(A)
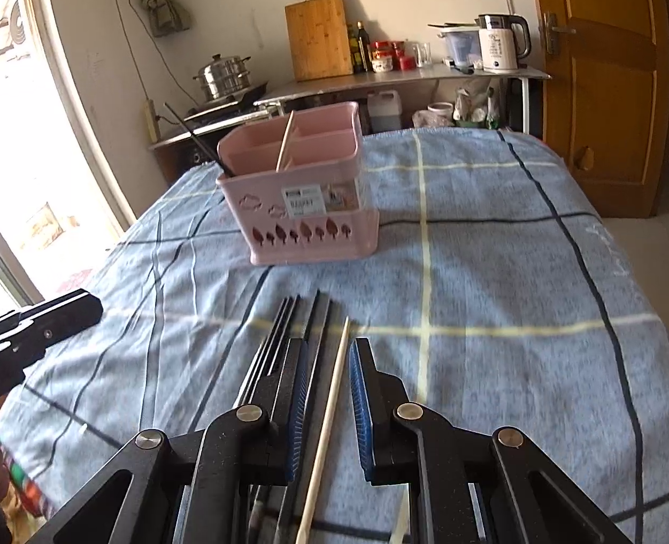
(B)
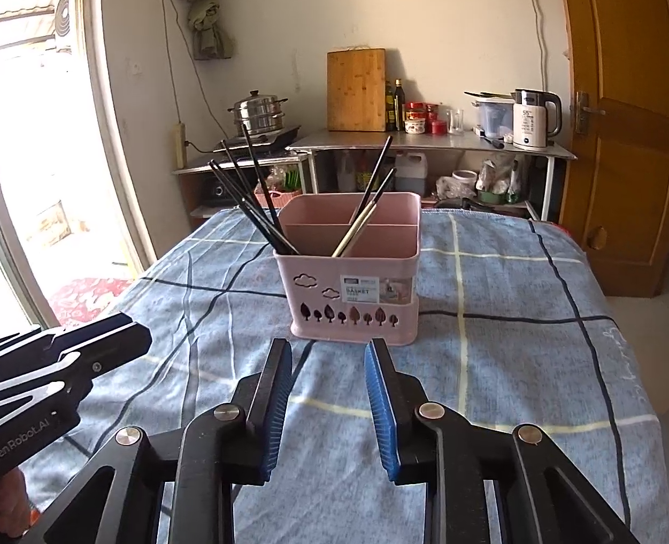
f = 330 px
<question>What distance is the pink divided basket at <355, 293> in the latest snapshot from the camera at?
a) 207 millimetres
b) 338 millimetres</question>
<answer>b) 338 millimetres</answer>
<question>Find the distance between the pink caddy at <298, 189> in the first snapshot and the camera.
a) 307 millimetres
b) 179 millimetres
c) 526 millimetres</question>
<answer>a) 307 millimetres</answer>
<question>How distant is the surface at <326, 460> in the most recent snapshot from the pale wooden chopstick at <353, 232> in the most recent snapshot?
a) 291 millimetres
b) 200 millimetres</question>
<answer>b) 200 millimetres</answer>
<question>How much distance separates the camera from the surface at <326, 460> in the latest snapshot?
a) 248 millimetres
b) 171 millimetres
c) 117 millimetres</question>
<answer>a) 248 millimetres</answer>
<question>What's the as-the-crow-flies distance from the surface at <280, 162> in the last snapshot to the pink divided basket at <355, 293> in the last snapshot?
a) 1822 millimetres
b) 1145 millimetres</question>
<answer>b) 1145 millimetres</answer>
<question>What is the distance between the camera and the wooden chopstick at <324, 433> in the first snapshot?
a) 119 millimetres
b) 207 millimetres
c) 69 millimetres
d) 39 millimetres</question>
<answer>b) 207 millimetres</answer>
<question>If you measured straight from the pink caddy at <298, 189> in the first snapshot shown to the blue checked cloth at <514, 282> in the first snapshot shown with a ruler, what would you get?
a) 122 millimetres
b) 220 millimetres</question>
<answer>b) 220 millimetres</answer>
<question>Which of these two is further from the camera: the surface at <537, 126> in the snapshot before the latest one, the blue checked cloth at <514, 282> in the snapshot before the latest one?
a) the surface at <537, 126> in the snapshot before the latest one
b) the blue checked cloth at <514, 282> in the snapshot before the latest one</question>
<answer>a) the surface at <537, 126> in the snapshot before the latest one</answer>
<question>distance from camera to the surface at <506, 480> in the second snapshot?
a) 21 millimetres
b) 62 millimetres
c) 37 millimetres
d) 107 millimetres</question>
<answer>b) 62 millimetres</answer>
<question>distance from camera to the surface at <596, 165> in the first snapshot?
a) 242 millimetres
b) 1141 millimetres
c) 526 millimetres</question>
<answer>b) 1141 millimetres</answer>
